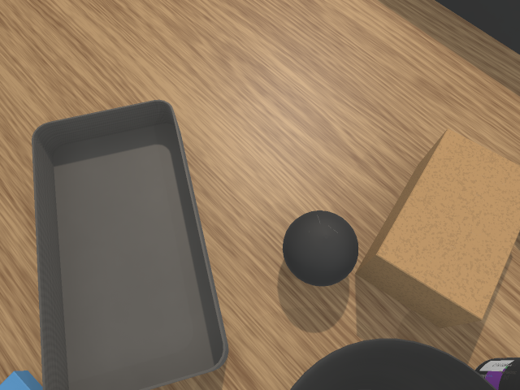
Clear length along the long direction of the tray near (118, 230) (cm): 25.9
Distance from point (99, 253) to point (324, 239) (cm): 21.6
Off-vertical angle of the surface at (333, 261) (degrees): 54
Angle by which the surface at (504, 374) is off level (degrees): 90
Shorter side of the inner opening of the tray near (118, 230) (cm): 13.5
